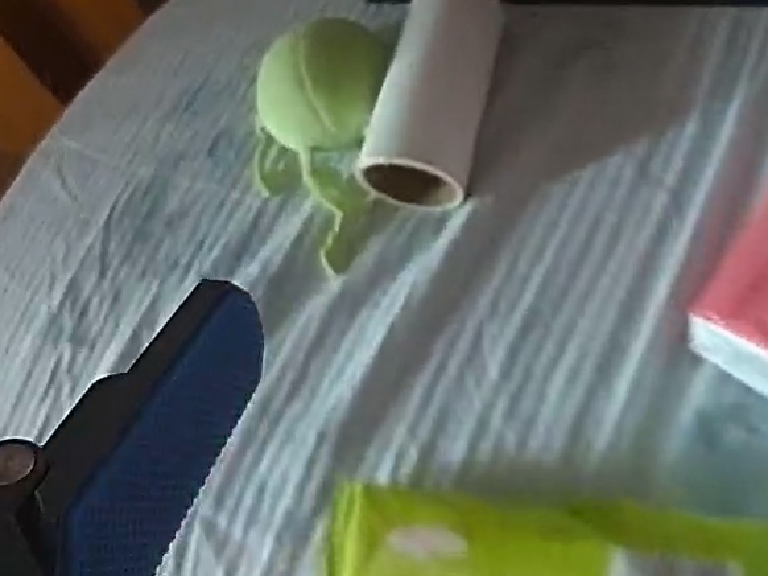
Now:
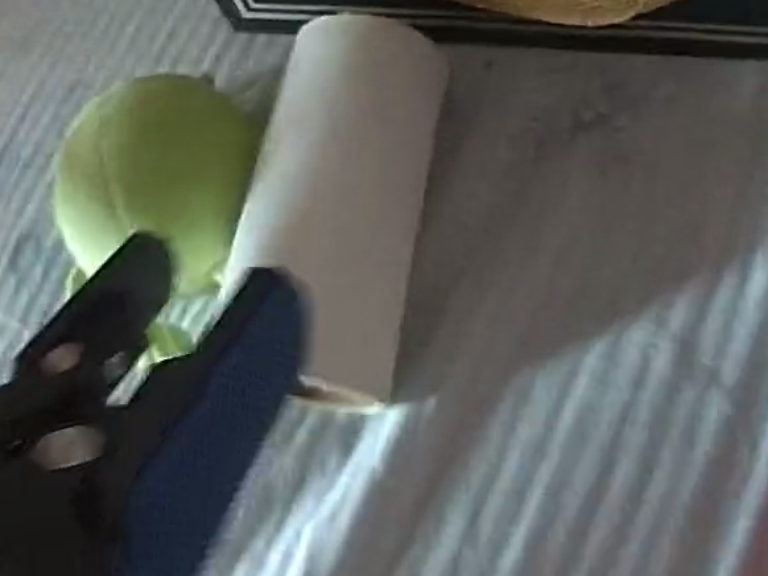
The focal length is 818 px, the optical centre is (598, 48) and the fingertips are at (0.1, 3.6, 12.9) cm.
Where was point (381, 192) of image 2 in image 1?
[462, 86]
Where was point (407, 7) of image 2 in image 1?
out of view
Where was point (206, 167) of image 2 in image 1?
[359, 71]
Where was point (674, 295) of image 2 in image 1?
[639, 138]
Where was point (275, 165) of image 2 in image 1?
[398, 74]
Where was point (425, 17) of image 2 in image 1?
out of view
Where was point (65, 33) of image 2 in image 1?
[244, 9]
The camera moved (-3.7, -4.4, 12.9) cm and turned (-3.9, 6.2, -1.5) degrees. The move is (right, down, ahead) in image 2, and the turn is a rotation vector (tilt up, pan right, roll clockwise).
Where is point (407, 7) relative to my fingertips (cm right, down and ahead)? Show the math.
In image 1: out of view, so can't triangulate
Depth by eye ≈ 21.5 cm
Right of the camera = (x - centre x) * depth / focal length = (407 - 598) * 21.5 / 818 = -5.0 cm
Down from the camera = (y - centre y) * depth / focal length = (7 - 48) * 21.5 / 818 = -1.1 cm
Offset = (right, down, depth) - fingertips = (-5.0, -1.1, 21.5) - (0.1, 3.6, 12.9) = (-5.1, -4.7, 8.6) cm
Would the fingertips close on that exact spot? no
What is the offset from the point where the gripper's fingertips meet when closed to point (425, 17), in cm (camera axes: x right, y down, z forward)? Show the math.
In image 1: out of view, so can't triangulate
Depth by eye ≈ 21.8 cm
Right of the camera = (x - centre x) * depth / focal length = (425 - 598) * 21.8 / 818 = -4.6 cm
Down from the camera = (y - centre y) * depth / focal length = (17 - 48) * 21.8 / 818 = -0.8 cm
Offset = (right, down, depth) - fingertips = (-4.6, -0.8, 21.8) - (0.1, 3.6, 12.9) = (-4.7, -4.4, 8.9) cm
Would the fingertips close on that exact spot? no
